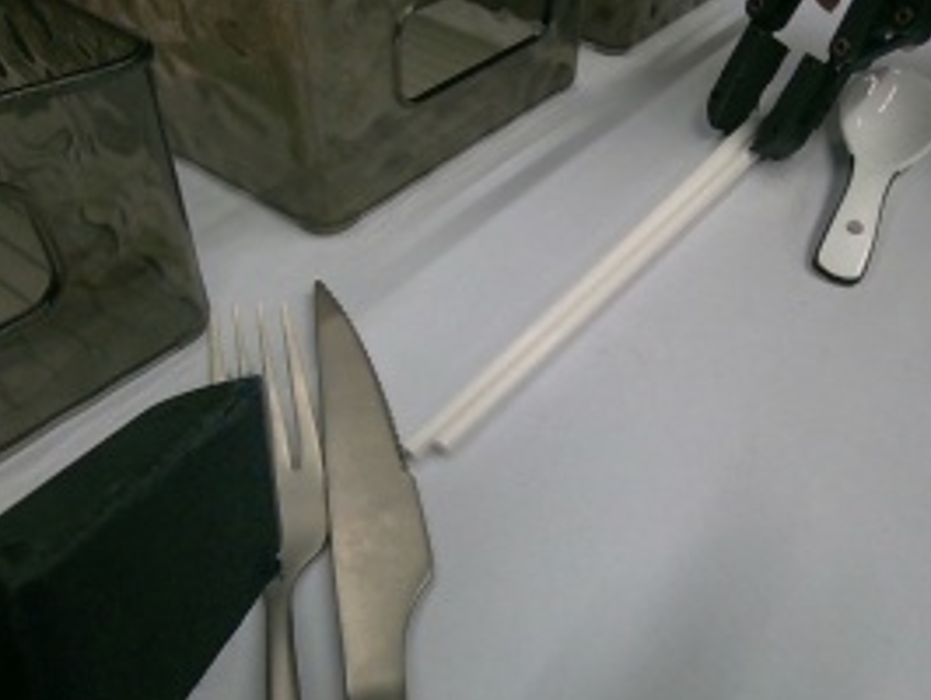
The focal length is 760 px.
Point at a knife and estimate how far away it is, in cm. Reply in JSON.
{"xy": [379, 533], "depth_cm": 17.1}
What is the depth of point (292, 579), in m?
0.16
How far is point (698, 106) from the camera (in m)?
0.33
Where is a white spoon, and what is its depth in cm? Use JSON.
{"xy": [894, 113], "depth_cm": 30.8}
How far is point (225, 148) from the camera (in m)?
0.24
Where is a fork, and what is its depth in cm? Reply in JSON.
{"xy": [295, 463], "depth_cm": 18.1}
